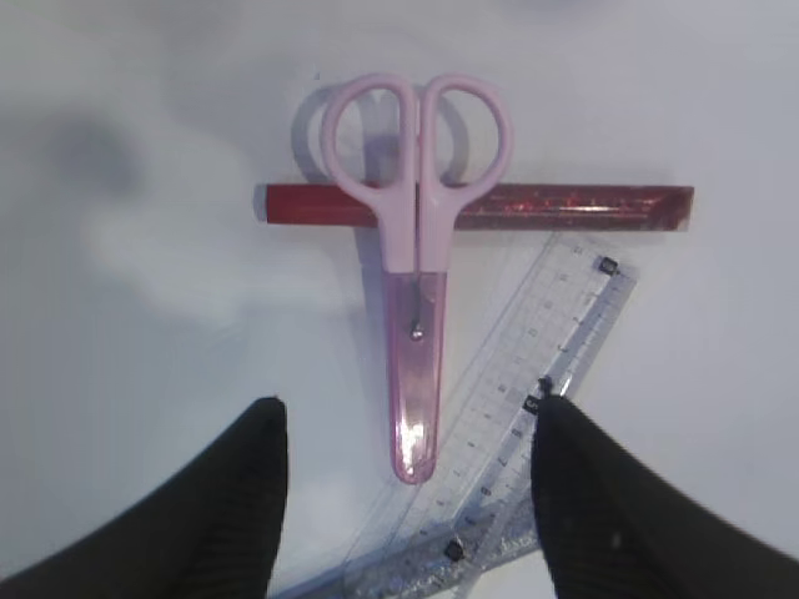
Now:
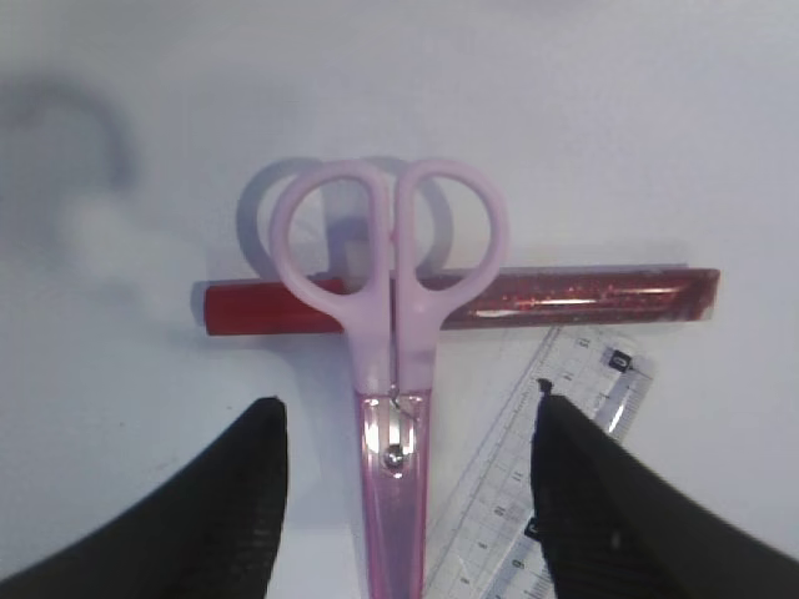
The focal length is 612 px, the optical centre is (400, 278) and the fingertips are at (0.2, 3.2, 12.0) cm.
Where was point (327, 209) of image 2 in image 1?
[365, 127]
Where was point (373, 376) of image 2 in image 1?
[399, 257]
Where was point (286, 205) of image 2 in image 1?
[334, 110]
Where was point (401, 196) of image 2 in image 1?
[426, 103]
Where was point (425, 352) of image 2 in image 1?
[441, 239]
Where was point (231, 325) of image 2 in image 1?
[286, 216]
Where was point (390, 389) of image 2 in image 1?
[412, 271]
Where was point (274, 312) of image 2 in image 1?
[320, 204]
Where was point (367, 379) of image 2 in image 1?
[394, 260]
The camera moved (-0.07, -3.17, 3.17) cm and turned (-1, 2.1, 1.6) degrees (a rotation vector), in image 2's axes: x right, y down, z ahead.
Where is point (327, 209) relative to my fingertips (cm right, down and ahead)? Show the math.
Match in image 1: (365, 127)
Lens distortion: small
Corrected for the turn = (365, 127) rotated by (1, -2.1, -1.6) degrees = (338, 117)
Shift in y = 117 - 209 = -92 px
Pixels from centre = 117 - 278 = -161 px
Depth = (focal length * move down - pixels from centre * move ahead) / shift = (612 * (-3.17) - (-161) * 3.17) / (-92) = (-1940.04 - (-510.37)) / (-92) = -1429.67 / (-92) = 15.5 cm
Right of the camera = (x - centre x) * depth / focal length = (327 - 400) * 15.5 / 612 = -1.8 cm
Down from the camera = (y - centre y) * depth / focal length = (209 - 278) * 15.5 / 612 = -1.7 cm
From the fingertips = (right, down, depth) - fingertips = (-1.8, -1.7, 15.5) - (0.2, 3.2, 12.0) = (-2.0, -4.9, 3.5) cm
If I closed now, would that point be between the fingertips? no
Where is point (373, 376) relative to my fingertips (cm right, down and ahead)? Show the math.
Match in image 1: (399, 257)
Lens distortion: small
Corrected for the turn = (399, 257) rotated by (1, -2.1, -1.6) degrees = (376, 247)
Shift in y = 247 - 376 = -129 px
Pixels from centre = 247 - 278 = -31 px
Depth = (focal length * move down - pixels from centre * move ahead) / shift = (612 * (-3.17) - (-31) * 3.17) / (-129) = (-1940.04 - (-98.27)) / (-129) = -1841.77 / (-129) = 14.3 cm
Right of the camera = (x - centre x) * depth / focal length = (373 - 400) * 14.3 / 612 = -0.6 cm
Down from the camera = (y - centre y) * depth / focal length = (376 - 278) * 14.3 / 612 = 2.3 cm
From the fingertips = (right, down, depth) - fingertips = (-0.6, 2.3, 14.3) - (0.2, 3.2, 12.0) = (-0.8, -0.9, 2.3) cm
If I closed now, would that point be between the fingertips? no
